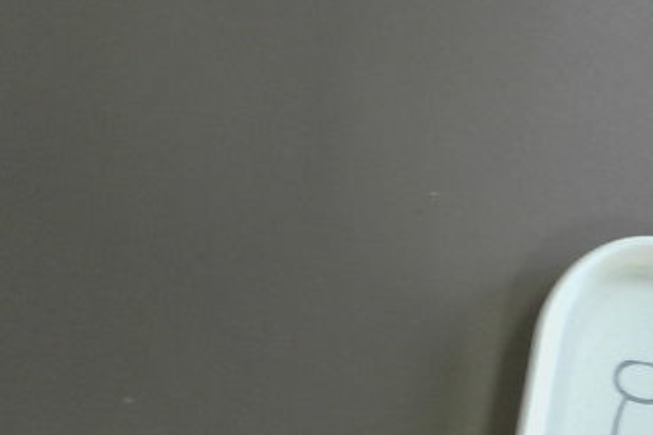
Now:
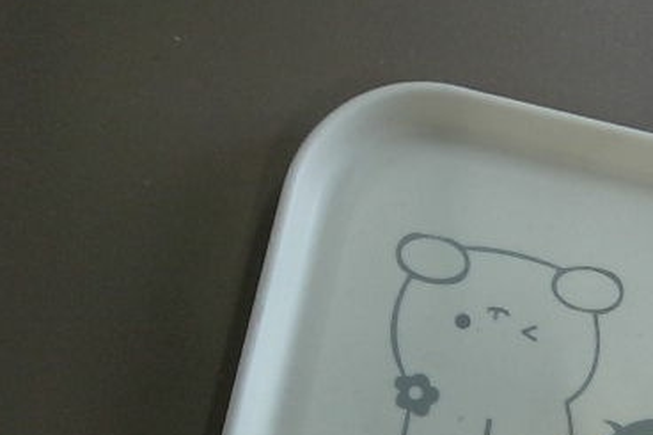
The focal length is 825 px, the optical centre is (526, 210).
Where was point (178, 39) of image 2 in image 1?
[434, 195]
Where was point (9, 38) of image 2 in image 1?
[303, 199]
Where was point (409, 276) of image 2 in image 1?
[624, 397]
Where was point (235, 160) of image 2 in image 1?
[484, 301]
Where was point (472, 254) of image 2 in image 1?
out of view
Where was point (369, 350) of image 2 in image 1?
out of view
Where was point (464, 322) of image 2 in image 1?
out of view
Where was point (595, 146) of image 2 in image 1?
out of view
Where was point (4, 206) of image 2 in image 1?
[310, 347]
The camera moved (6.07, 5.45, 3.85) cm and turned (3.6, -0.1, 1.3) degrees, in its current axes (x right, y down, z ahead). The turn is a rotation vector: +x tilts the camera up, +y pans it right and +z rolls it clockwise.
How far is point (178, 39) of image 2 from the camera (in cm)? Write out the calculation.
Match in image 1: (434, 195)
Lens distortion: small
Without the rotation = (434, 195) rotated by (-3.6, 0.1, -1.3) degrees = (436, 249)
Shift in x = 436 − 178 = 258 px
Pixels from centre = 436 − 526 = -90 px
Depth = (focal length × move right − pixels from centre × move ahead) ÷ shift = (825 × 6.07 − (-90) × 3.85) ÷ 258 = (5007.75 − (-346.5)) ÷ 258 = 5354.25 ÷ 258 = 20.8 cm
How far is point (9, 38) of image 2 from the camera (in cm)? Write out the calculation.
Match in image 1: (303, 199)
Lens distortion: small
Without the rotation = (303, 199) rotated by (-3.6, 0.1, -1.3) degrees = (305, 256)
Shift in x = 305 − 9 = 296 px
Pixels from centre = 305 − 526 = -221 px
Depth = (focal length × move right − pixels from centre × move ahead) ÷ shift = (825 × 6.07 − (-221) × 3.85) ÷ 296 = (5007.75 − (-850.85)) ÷ 296 = 5858.6 ÷ 296 = 19.8 cm
